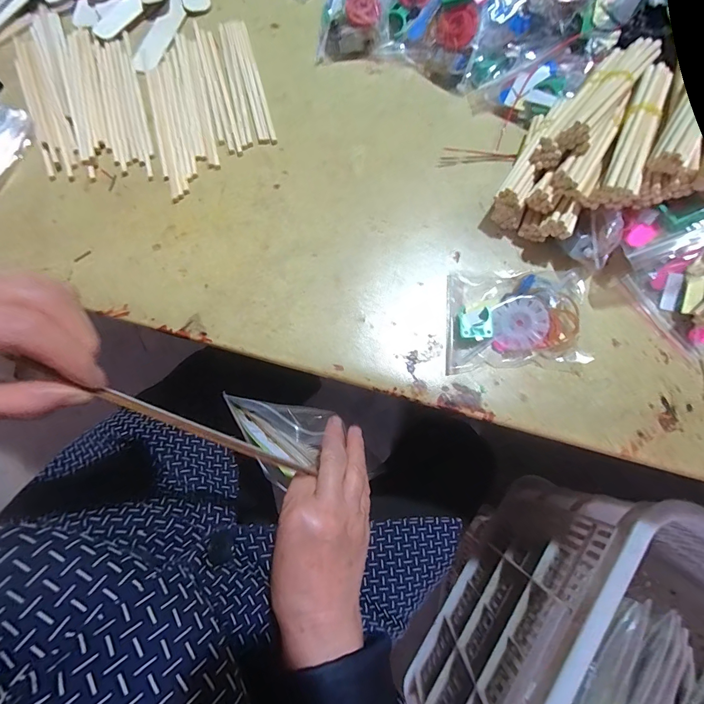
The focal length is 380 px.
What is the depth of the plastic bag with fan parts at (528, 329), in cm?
28.8
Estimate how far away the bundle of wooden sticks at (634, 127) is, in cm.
26.5
